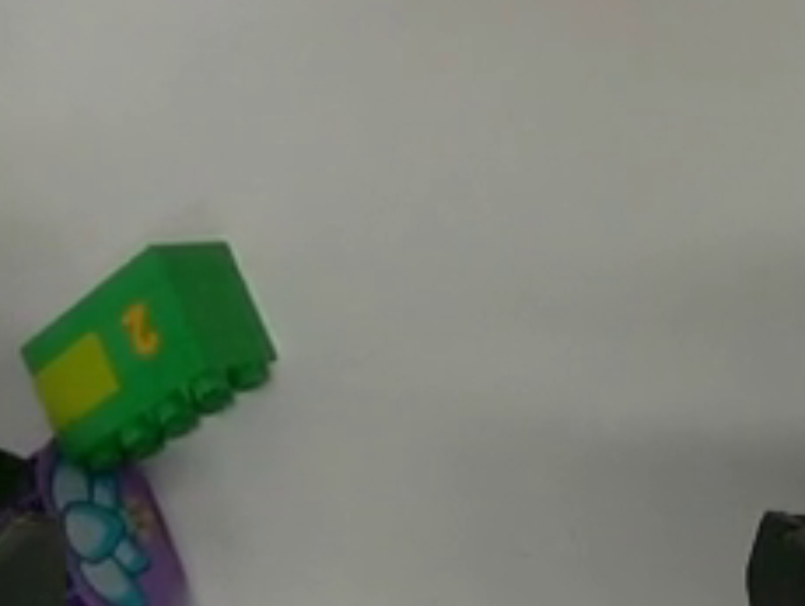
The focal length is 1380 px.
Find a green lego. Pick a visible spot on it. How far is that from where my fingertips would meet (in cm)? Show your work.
Where the fingertips would meet: at (402, 550), depth ≈ 14.9 cm
Green lego: at (159, 352), depth ≈ 37.9 cm
Ahead = object depth − fingertip depth = 37.9 − 14.9 = 23.0 cm
Right of the fingertips ≈ -7.1 cm
Down from the fingertips ≈ -2.1 cm
Total distance = √(ahead² + right² + down²) = √(23.0² + (-7.1)² + (-2.1)²) = 24.2 cm
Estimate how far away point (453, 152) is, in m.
0.358
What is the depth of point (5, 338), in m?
0.458
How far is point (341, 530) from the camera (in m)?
0.388
